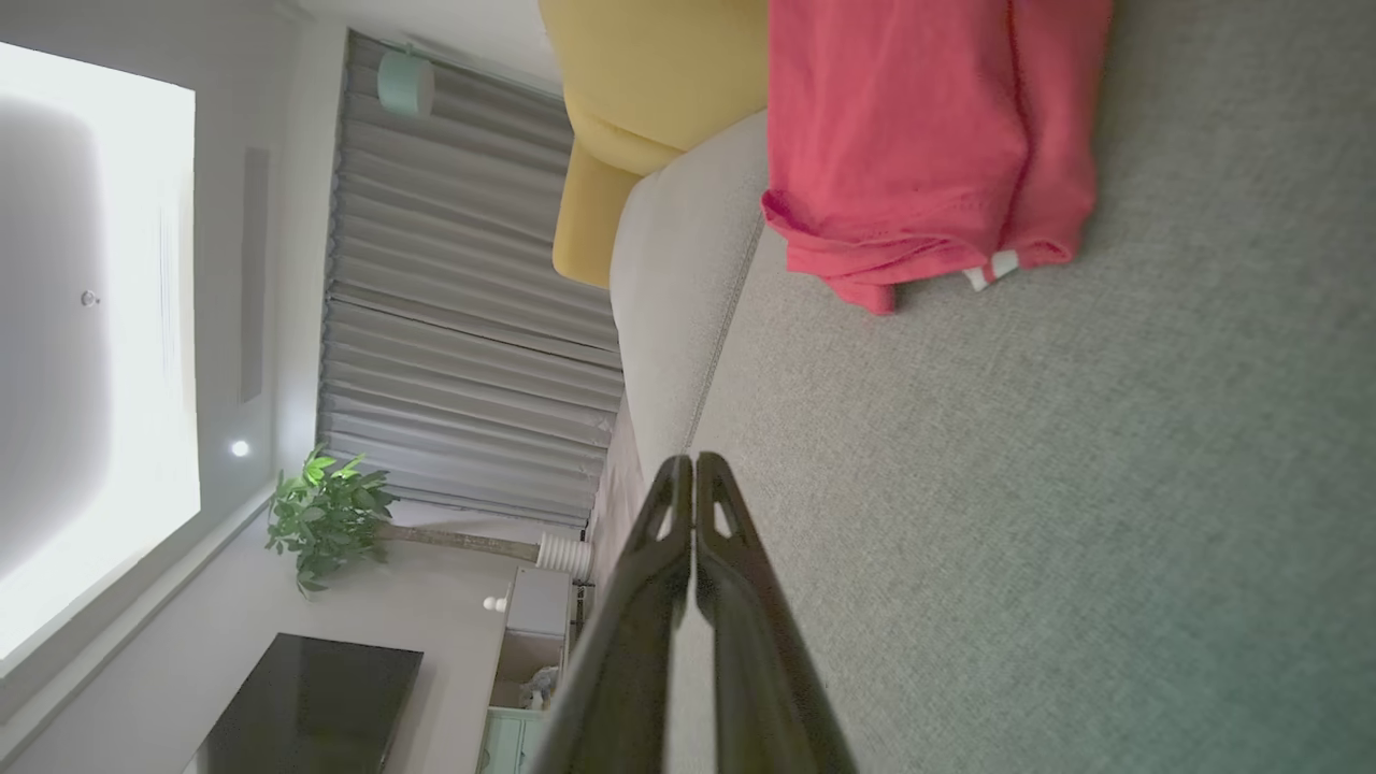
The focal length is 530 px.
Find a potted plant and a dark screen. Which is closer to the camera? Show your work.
Potted plant: at (328, 516), depth ≈ 305.7 cm
Dark screen: at (311, 703), depth ≈ 235.7 cm
Depths: 235.7 < 305.7
Closer to the camera: dark screen
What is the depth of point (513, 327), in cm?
372.7
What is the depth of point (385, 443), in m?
3.90
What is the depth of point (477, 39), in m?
2.31
